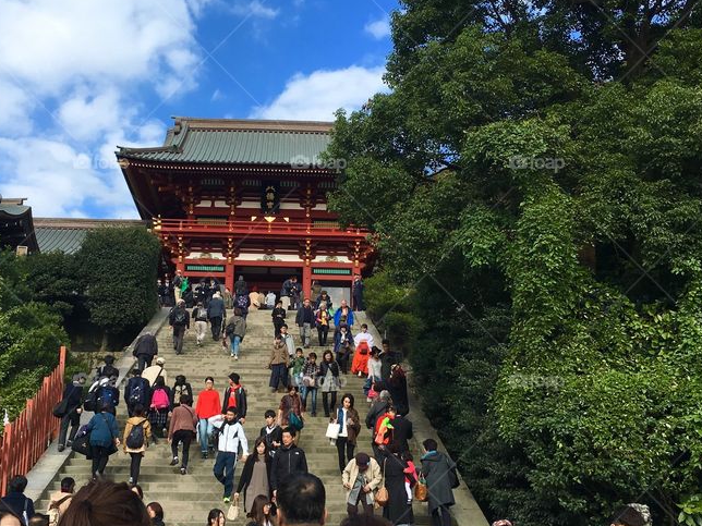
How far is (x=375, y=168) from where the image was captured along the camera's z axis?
13370 millimetres

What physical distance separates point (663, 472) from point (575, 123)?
540 cm

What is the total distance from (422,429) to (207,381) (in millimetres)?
4179

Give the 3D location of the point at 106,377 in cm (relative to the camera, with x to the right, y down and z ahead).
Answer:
(-445, 208, 1289)

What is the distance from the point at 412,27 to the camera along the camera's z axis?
14.3 m

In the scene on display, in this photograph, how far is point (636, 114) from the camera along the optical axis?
10799 millimetres

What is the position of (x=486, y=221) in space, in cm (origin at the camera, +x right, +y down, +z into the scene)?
(208, -65, 1124)

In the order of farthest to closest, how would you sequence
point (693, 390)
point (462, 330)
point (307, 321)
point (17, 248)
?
point (17, 248)
point (307, 321)
point (462, 330)
point (693, 390)

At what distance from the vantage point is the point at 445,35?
46.1ft

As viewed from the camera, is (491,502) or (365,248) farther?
(365,248)

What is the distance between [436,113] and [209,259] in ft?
54.8

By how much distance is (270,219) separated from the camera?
2731cm

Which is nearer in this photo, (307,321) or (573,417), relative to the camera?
(573,417)

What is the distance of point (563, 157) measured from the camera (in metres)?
10.9

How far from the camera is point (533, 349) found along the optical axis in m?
10.3

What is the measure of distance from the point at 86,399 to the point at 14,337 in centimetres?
457

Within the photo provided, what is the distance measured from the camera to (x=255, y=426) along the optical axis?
1316 centimetres

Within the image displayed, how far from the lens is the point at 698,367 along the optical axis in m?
9.75

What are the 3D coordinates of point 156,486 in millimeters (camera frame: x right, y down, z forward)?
(-2861, 3275, 10526)

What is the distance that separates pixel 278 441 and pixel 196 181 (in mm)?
19277

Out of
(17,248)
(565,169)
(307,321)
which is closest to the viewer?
(565,169)

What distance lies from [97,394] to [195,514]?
2.66 m
